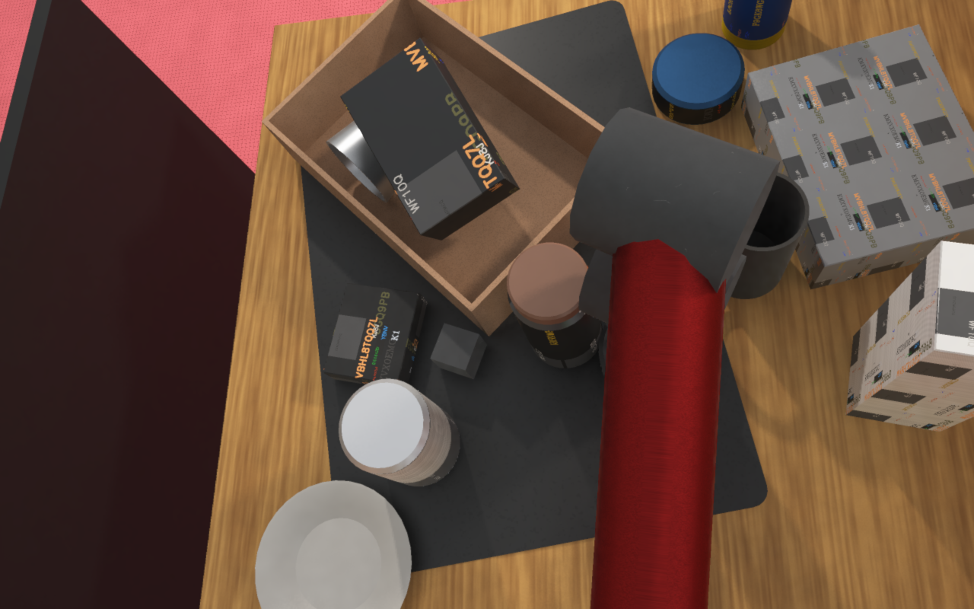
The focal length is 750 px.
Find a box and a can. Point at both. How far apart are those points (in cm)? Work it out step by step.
Box: pixel (868, 153), depth ≈ 62.9 cm
Can: pixel (398, 434), depth ≈ 57.4 cm
Offset across the image ≈ 44.8 cm
Depth offset = 62.9 - 57.4 = 5.5 cm
Straight-line distance = √(offset across the image² + depth offset²) = √(44.8² + 5.5²) = 45.1 cm
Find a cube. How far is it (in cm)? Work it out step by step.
Location: (459, 351)
Edge pixels: (436, 342), (481, 359)
Apparent size = √((481 - 436)² + (359 - 342)²) = 48 px
Real size ≈ 4.2 cm
Distance = focal length · real size / apparent size = 750 · 4.2 / 48 = 65.6 cm
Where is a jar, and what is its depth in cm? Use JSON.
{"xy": [553, 304], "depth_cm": 54.7}
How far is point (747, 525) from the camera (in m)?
0.608
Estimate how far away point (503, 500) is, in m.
0.651
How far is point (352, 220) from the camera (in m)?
0.771
